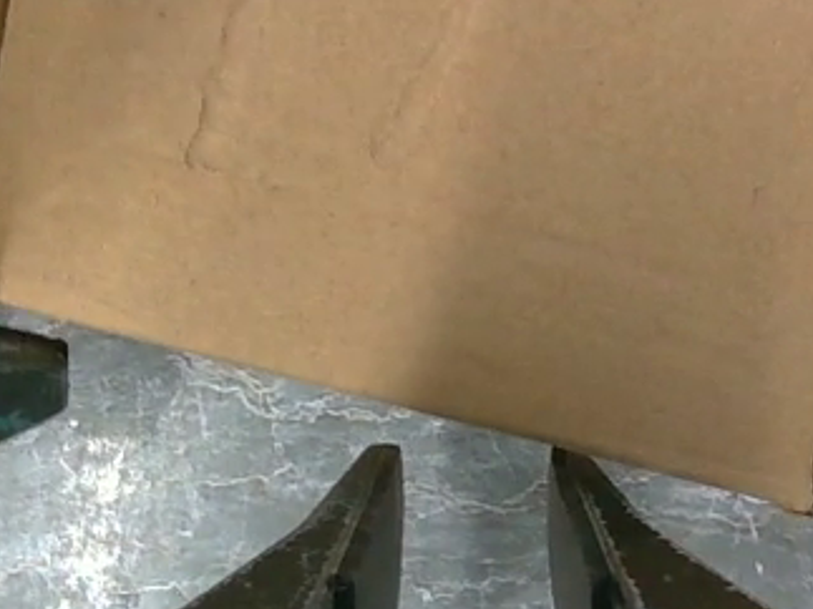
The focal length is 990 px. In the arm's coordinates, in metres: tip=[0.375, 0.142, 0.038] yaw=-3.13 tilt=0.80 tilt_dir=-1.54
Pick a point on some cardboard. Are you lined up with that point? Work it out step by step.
Cardboard: pixel (527, 91)
Going straight down, the gripper lands at: (474, 443)
Error right in the image ≈ 0.008 m
Error up in the image ≈ 0.050 m
Image right, in the arm's axes = (cos(yaw), sin(yaw)) = (cos(-3.13), sin(-3.13)) = (-1.000, -0.012)
Image up, in the arm's axes = (-sin(yaw), cos(yaw)) = (0.012, -1.000)
Move = error right × image right + error up × image up = 0.008 × (-1.000, -0.012) + 0.050 × (0.012, -1.000) = (-0.007, -0.050) m
New position = tip + move = (0.375, 0.142) + (-0.007, -0.050) = (0.368, 0.092) m
Distance to move = √((-0.007)² + (-0.050)²) = 0.050 m
Lined up (within 0.02 m)? 0.050 ≥ 0.02, so no
